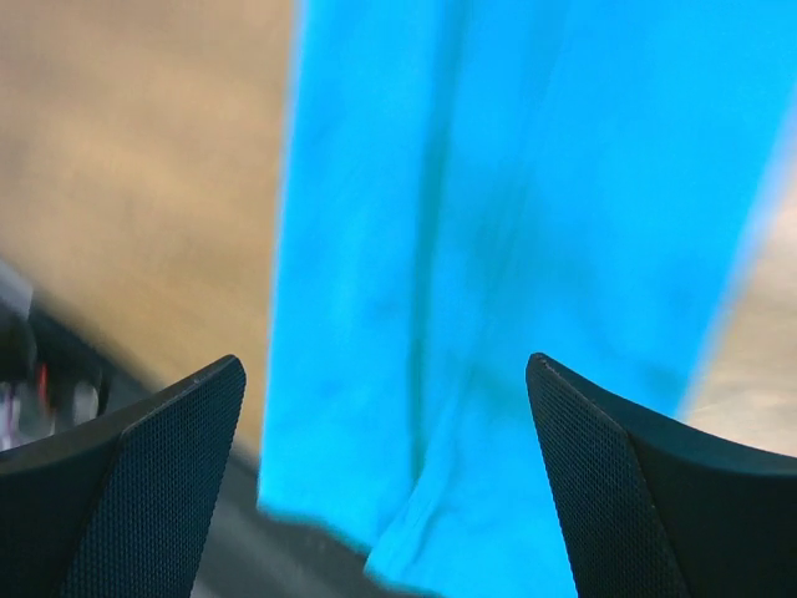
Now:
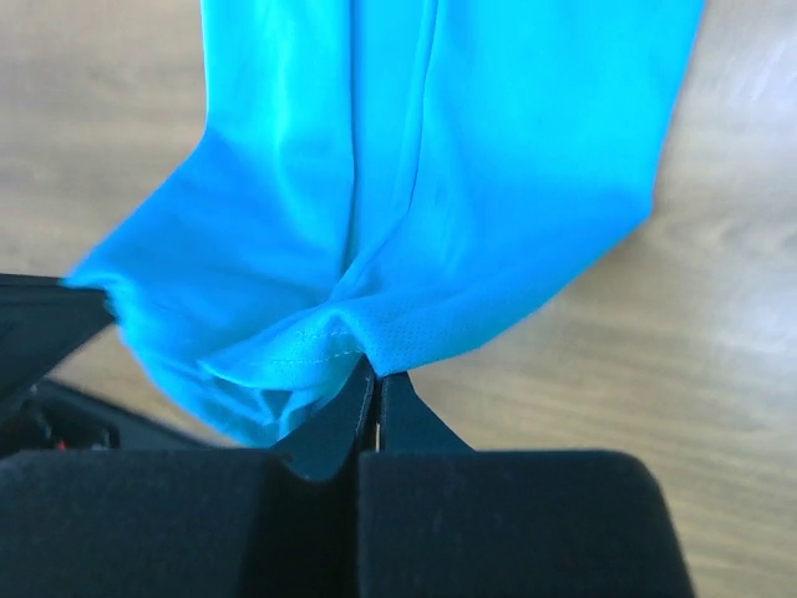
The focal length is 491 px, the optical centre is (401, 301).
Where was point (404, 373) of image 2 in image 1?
on the gripper
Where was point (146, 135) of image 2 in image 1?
[259, 122]
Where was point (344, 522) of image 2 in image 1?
on the gripper
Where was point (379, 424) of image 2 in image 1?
on the gripper
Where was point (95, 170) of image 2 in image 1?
[186, 133]
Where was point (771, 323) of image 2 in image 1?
out of view
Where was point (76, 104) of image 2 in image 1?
[190, 61]
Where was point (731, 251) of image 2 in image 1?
out of view
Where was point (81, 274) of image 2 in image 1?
moved
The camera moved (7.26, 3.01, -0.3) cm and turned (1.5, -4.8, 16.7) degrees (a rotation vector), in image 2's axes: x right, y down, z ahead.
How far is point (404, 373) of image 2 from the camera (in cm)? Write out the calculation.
Match in image 1: it moves with the camera, so can't triangulate
Depth by eye ≈ 12.8 cm
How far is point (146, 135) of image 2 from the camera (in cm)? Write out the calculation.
Match in image 1: (259, 122)
Lens distortion: small
With the camera's turn undone = (259, 122) rotated by (-1.5, 4.8, -16.7) degrees = (261, 181)
Parallax in x = 261 − 146 = 115 px
Pixels from centre = 261 − 401 = -140 px
Depth = (focal length × move right − pixels from centre × move ahead) ÷ parallax = (491 × 7.26 − (-140) × (-0.3)) ÷ 115 = (3564.66 − 42) ÷ 115 = 3522.66 ÷ 115 = 30.6 cm
